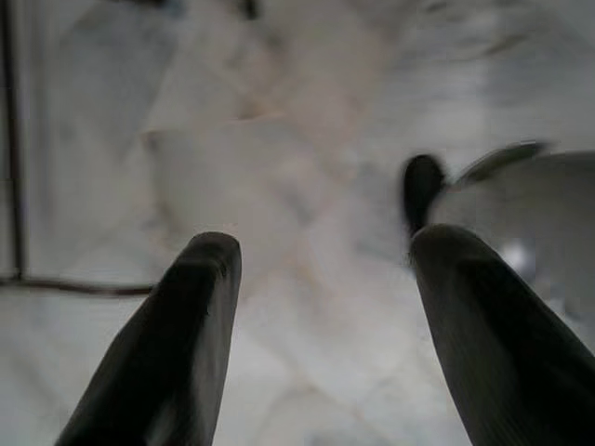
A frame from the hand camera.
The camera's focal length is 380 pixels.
Q1. What's the depth to the spot at 493,261? Reply in plain English.
A1. Somewhere near 76 mm.

Q2. Looking at this photo, what's the depth of the spot at 349,431? Reply in plain English.
A2. About 652 mm.

Q3. Could you tell me how far apart the spot at 6,410 and the spot at 433,144 really are? Reply in plain English.
A3. Around 1051 mm.

Q4. Give me the depth of the spot at 6,410. Reply in plain English.
A4. The camera is 842 mm from the spot at 6,410.

Q5. Is the spot at 433,144 less than 1000 mm from the camera? Reply YES or NO.
A5. YES

Q6. What's the distance from my viewpoint to the spot at 463,408? Reply in plain English.
A6. It's roughly 76 mm from the lens.

